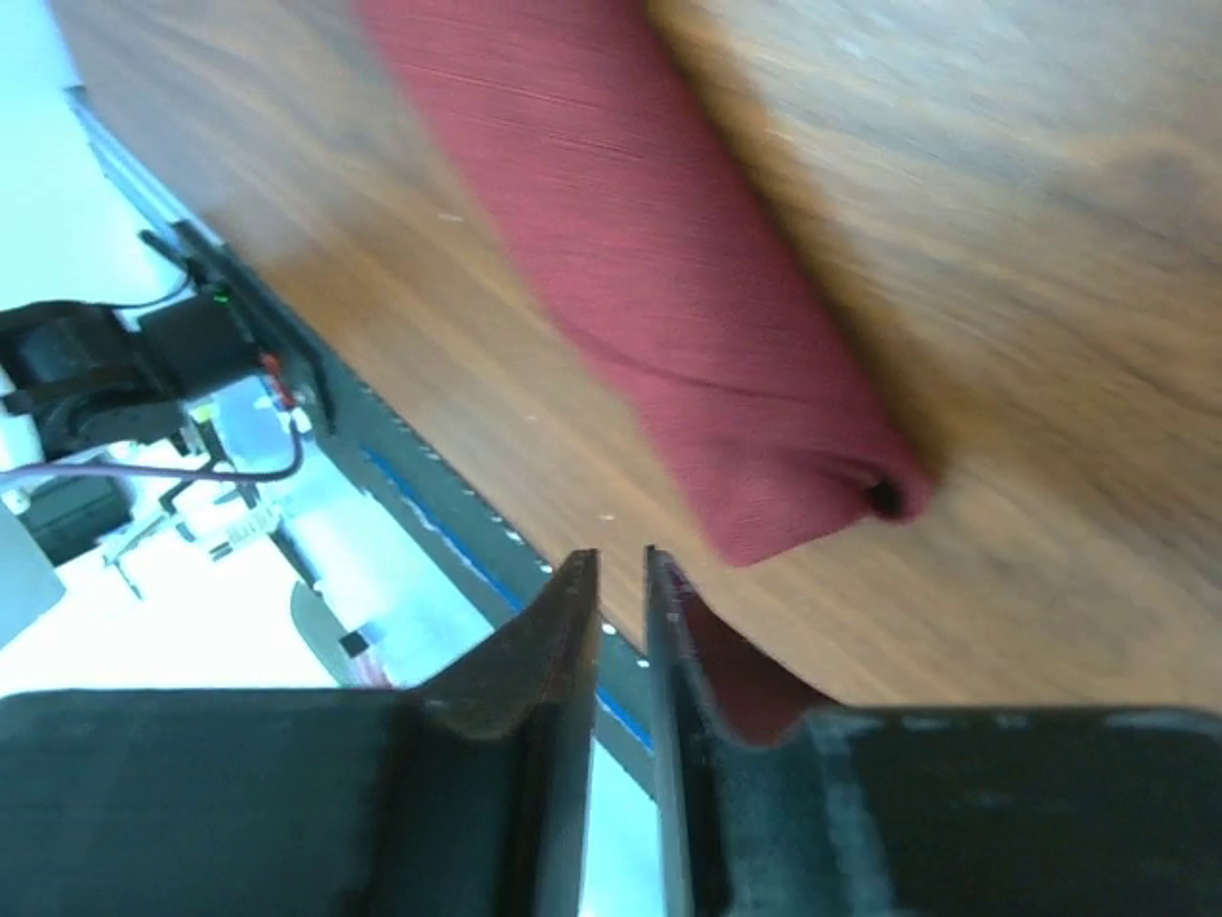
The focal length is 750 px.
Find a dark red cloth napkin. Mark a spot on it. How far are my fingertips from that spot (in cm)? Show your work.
Where the fingertips would meet: at (619, 561), depth ≈ 14.9 cm
Dark red cloth napkin: at (558, 104), depth ≈ 15.6 cm
Ahead = object depth - fingertip depth = 15.6 - 14.9 = 0.7 cm
Right of the fingertips ≈ -1.3 cm
Down from the fingertips ≈ -9.5 cm
Distance = √(ahead² + right² + down²) = √(0.7² + (-1.3)² + (-9.5)²) = 9.6 cm
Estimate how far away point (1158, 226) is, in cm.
11.1
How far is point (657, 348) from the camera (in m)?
0.158
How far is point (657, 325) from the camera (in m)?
0.157
